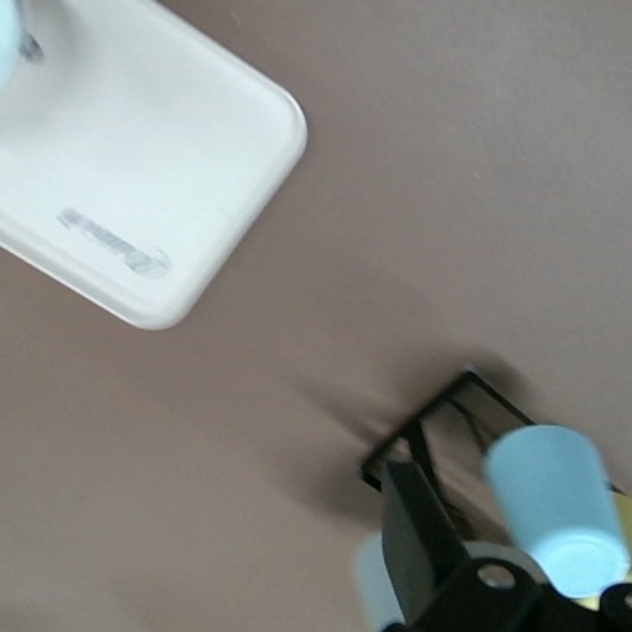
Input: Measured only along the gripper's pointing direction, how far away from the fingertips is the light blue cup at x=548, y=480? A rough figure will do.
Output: ~26 cm
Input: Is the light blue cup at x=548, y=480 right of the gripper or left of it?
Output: Right
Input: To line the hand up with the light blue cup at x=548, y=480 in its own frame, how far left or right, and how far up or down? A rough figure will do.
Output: 21 cm right, 13 cm down
